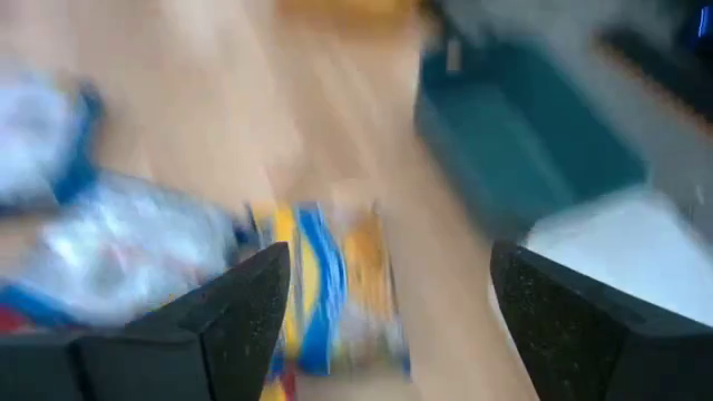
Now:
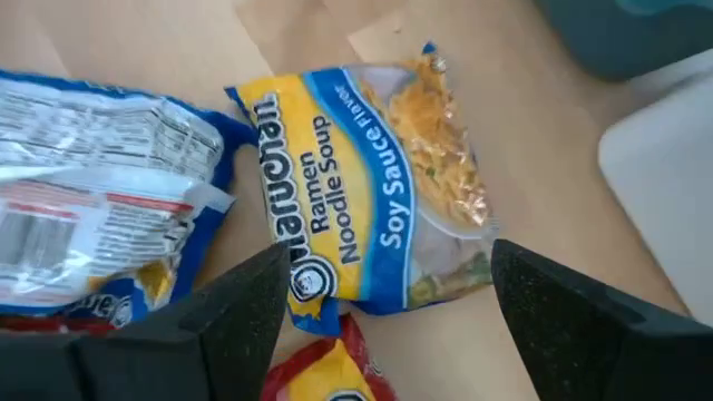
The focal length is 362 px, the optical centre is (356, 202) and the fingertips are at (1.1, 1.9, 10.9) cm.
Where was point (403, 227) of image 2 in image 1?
[335, 306]
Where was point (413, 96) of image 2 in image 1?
[360, 230]
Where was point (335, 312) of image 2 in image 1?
[281, 368]
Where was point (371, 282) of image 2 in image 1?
[308, 342]
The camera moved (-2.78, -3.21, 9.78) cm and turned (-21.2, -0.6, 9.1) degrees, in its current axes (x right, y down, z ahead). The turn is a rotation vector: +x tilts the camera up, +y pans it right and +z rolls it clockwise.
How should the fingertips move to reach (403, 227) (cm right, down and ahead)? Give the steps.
In image 1: (335, 306)
Lens distortion: small
With the camera's turn undone = (335, 306) rotated by (21.2, 0.6, -9.1) degrees = (345, 171)
Shift in x = 345 - 403 = -58 px
Pixels from centre = 345 - 356 = -11 px
Depth = (focal length * move right - pixels from centre * move ahead) / shift = (362 * (-2.78) - (-11) * 9.78) / (-58) = (-1006.36 - (-107.58)) / (-58) = -898.78 / (-58) = 15.5 cm
Right of the camera = (x - centre x) * depth / focal length = (403 - 356) * 15.5 / 362 = 2.0 cm
Down from the camera = (y - centre y) * depth / focal length = (227 - 202) * 15.5 / 362 = 1.1 cm
From the fingertips = (right, down, depth) - fingertips = (2.0, 1.1, 15.5) - (1.1, 1.9, 10.9) = (0.9, -0.8, 4.6) cm
Is that point where the fingertips would close? no
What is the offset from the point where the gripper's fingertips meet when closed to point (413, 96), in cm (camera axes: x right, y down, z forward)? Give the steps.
In image 1: (360, 230)
Lens distortion: small
With the camera's turn undone = (360, 230) rotated by (21.2, 0.6, -9.1) degrees = (358, 92)
Shift in x = 358 - 413 = -55 px
Pixels from centre = 358 - 356 = 2 px
Depth = (focal length * move right - pixels from centre * move ahead) / shift = (362 * (-2.78) - 2 * 9.78) / (-55) = (-1006.36 - 19.56) / (-55) = -1025.92 / (-55) = 18.7 cm
Right of the camera = (x - centre x) * depth / focal length = (413 - 356) * 18.7 / 362 = 2.9 cm
Down from the camera = (y - centre y) * depth / focal length = (96 - 202) * 18.7 / 362 = -5.5 cm
From the fingertips = (right, down, depth) - fingertips = (2.9, -5.5, 18.7) - (1.1, 1.9, 10.9) = (1.8, -7.4, 7.8) cm
Is that point where the fingertips would close? no
